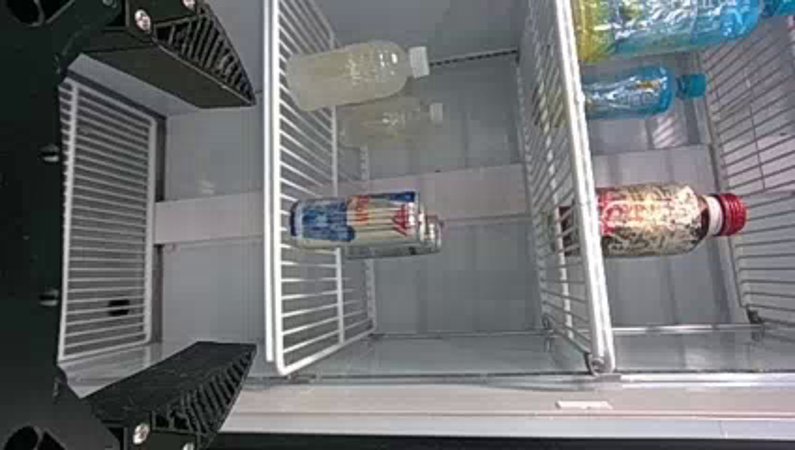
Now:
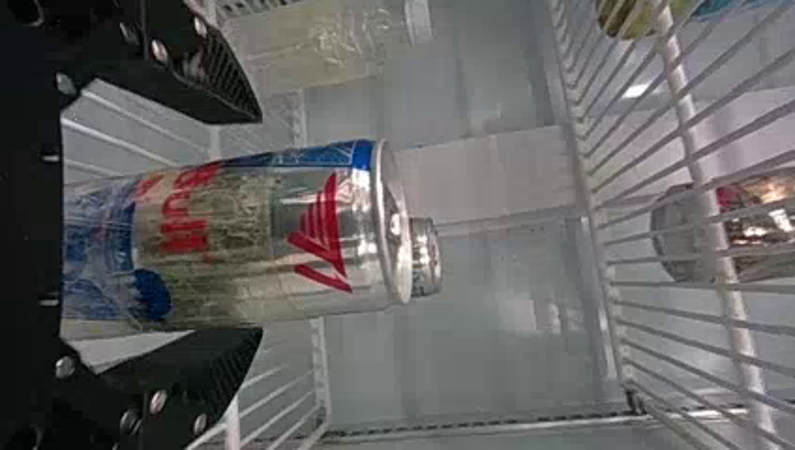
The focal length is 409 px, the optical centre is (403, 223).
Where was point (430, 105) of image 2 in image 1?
[445, 146]
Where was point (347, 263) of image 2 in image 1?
[405, 226]
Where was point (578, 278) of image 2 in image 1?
[526, 255]
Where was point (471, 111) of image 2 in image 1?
[469, 151]
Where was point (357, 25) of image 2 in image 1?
[403, 116]
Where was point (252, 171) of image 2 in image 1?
[378, 200]
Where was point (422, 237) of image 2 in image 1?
[431, 224]
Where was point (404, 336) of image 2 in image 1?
[421, 284]
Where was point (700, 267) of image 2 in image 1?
[556, 244]
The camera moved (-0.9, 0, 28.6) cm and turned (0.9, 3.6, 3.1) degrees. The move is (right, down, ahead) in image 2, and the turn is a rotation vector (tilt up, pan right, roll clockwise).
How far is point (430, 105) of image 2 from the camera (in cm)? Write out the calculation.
Same point in image 1: (445, 146)
Lens distortion: small
Without the rotation = (445, 146) rotated by (-0.9, -3.6, -3.1) degrees = (415, 151)
Disparity in y = 151 - 105 = 46 px
Pixels from centre = 151 - 223 = -72 px
Depth = (focal length * move down - pixels from centre * move ahead) / disparity = (409 * 0 - (-72) * 28.6) / 46 = (0 - (-2059.2)) / 46 = 2059.2 / 46 = 44.8 cm
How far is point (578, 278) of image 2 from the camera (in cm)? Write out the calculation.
Same point in image 1: (526, 255)
Lens distortion: small
Without the rotation = (526, 255) rotated by (-0.9, -3.6, -3.1) degrees = (500, 255)
Disparity in x = 500 - 578 = -78 px
Pixels from centre = 500 - 403 = 97 px
Depth = (focal length * move right - pixels from centre * move ahead) / disparity = (409 * (-0.9) - 97 * 28.6) / (-78) = (-368.1 - 2774.2) / (-78) = -3142.3 / (-78) = 40.3 cm
